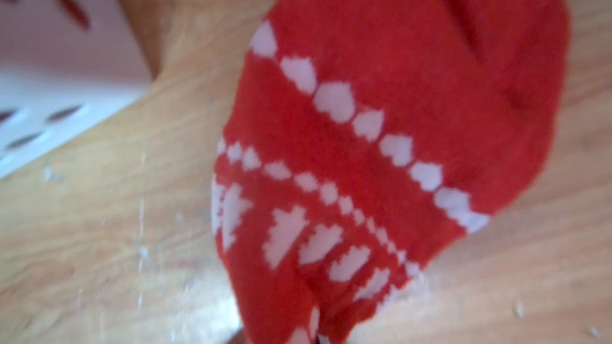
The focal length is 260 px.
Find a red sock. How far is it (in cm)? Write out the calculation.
Pixel: (386, 139)
Endpoints: (257, 30), (464, 234)
Size in pixels = √((464 - 257)² + (234 - 30)²) = 291 px
Physical size ≈ 8.6 cm
Depth = focal length · physical size / size in pixels = 260 · 8.6 / 291 = 7.7 cm
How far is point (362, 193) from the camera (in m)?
0.08
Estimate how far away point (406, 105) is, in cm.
7.3
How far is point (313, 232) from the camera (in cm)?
7.9
